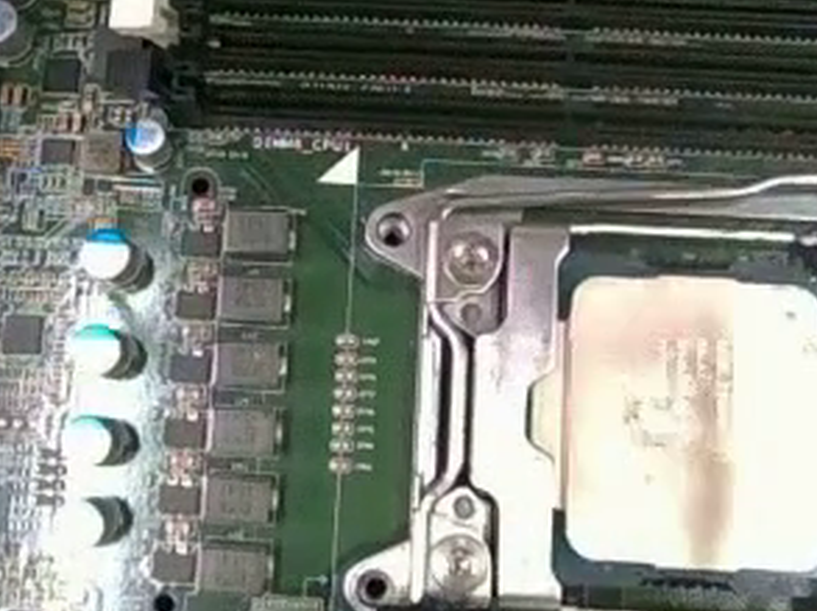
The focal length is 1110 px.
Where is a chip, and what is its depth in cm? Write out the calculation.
Location: (260, 232)
Opposite edges: (224, 234), (294, 234)
Size in the image = 294 - 224 = 70 px
Real size ~ 1.1 cm
Distance from the camera = focal length * real size / size in the image = 1110 * 1.1 / 70 = 17.4 cm
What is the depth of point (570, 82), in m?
0.185
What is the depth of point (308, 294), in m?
0.180
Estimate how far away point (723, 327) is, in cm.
17.0
